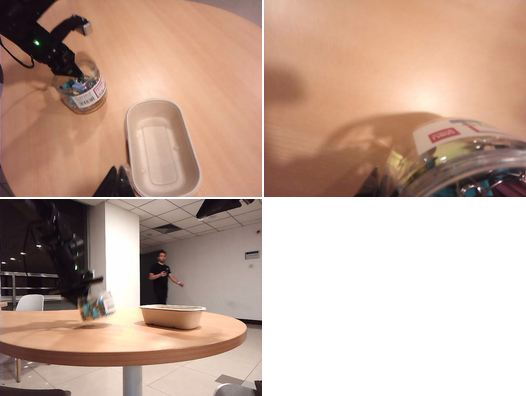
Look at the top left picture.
Ranking the jar seen at (84, 92) and pixel (40, 73) by depth, the farther comes out as pixel (40, 73).
From the lens, the paper box seen at (161, 148) is about three hundred eighty-one millimetres away.
Relative to the camera, pixel (255, 173) sits at a depth of three hundred forty-three millimetres.
From the viewpoint of this photo, pixel (252, 150) is three hundred seventy millimetres away.
Pixel (113, 9) has a depth from the camera of seven hundred fourteen millimetres.
Between pixel (237, 25) and pixel (60, 177), the one more in the foreground is pixel (60, 177).
As far as I can tell, pixel (244, 145) is three hundred seventy-six millimetres from the camera.
